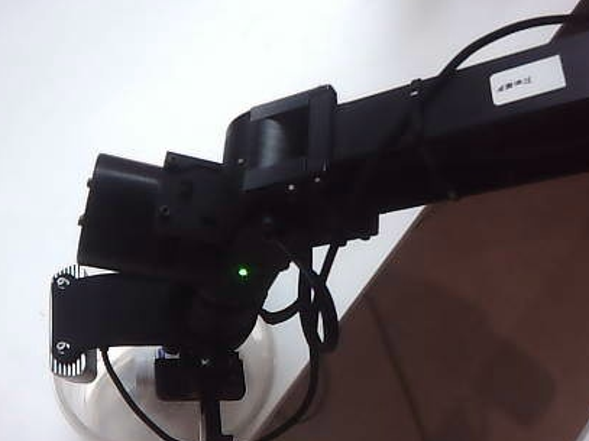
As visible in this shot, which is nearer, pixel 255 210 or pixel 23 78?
pixel 255 210

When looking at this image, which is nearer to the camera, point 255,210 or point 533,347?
point 255,210

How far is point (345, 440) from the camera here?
1224 millimetres

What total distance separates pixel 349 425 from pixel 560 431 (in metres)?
0.399

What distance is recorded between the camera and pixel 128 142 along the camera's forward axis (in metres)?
0.640

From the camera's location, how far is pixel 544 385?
1.293 meters

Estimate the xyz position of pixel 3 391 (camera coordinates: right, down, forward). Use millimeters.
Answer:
(-234, 137, 519)

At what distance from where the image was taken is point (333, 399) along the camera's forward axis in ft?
4.131

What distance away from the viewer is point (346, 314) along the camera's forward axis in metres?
0.571

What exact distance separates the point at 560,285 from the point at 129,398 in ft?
3.711

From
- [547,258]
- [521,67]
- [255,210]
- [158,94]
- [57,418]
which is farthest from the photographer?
[547,258]

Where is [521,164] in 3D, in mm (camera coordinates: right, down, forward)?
(91, -23, 269)

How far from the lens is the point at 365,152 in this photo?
10.95 inches

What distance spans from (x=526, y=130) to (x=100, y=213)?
20.9 centimetres

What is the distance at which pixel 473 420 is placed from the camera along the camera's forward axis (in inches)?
49.35

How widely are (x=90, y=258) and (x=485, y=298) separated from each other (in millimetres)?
1151

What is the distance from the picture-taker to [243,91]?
67.8 centimetres

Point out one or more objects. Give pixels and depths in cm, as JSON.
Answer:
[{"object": "box", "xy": [112, 437], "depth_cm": 50.7}]
